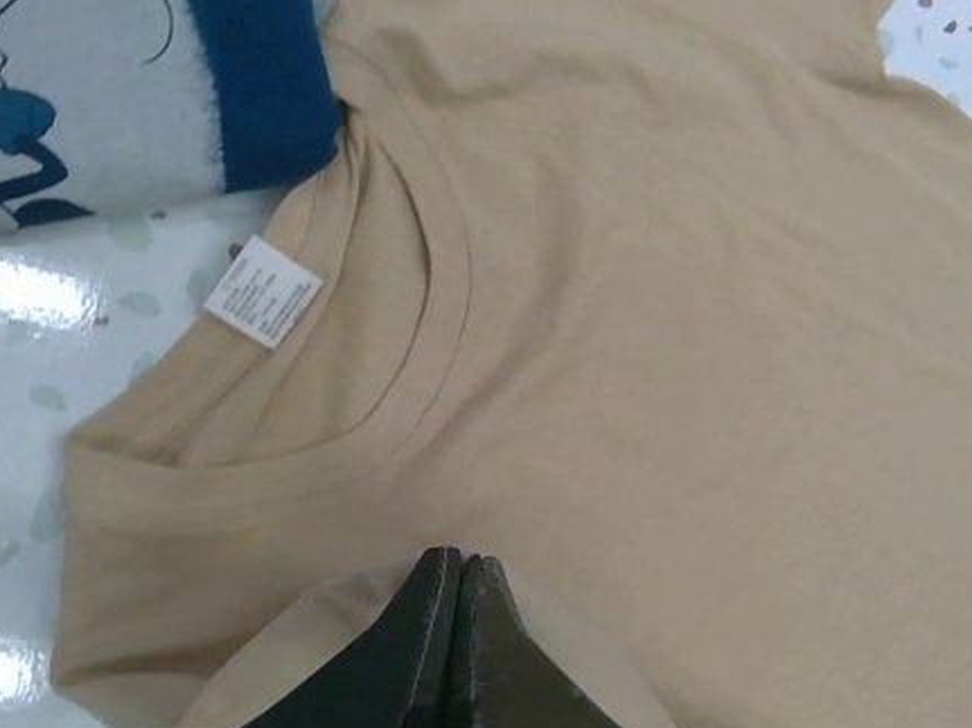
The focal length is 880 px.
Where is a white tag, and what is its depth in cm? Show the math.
Pixel: (262, 296)
Edge pixels: (227, 270), (298, 318)
Size in the image = √((298 - 227)² + (318 - 270)²) = 86 px
Actual size ≈ 2.9 cm
Distance from the camera = focal length · actual size / size in the image = 880 · 2.9 / 86 = 29.7 cm
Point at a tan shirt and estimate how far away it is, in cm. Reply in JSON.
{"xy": [693, 325], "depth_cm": 39.1}
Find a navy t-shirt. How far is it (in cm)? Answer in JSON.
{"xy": [32, 48], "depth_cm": 26.2}
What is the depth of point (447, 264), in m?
0.35
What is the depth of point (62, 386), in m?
0.30
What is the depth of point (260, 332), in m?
0.31
